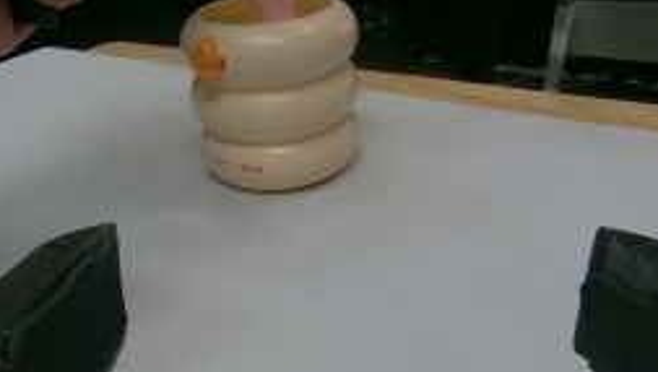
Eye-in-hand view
What's nearer the camera in this picture, the spot at pixel [474, 261] or the spot at pixel [422, 40]? Answer: spot at pixel [474, 261]
ok so the holder at [274, 89] and the spot at pixel [263, 336], which one is further away from the camera in this shot Answer: holder at [274, 89]
Determine whether the spot at pixel [599, 40] is positioned farther from the camera than the spot at pixel [19, 282]. Write 1 for yes and 0 for no. Answer: 1
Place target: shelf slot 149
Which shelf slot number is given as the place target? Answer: The place target is shelf slot 149.
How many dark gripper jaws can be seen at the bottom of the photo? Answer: There are two dark gripper jaws.
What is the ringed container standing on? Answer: A white tabletop surface
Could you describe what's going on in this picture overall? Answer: A cream container shaped like stacked rings, with a small orange decoration on its side, stands on a white surface with a light wooden edge. Something pink pokes into its opening, and two dark gripper jaws reach in from the lower corners. The background is mostly dark, and part of a hand shows at the upper left.
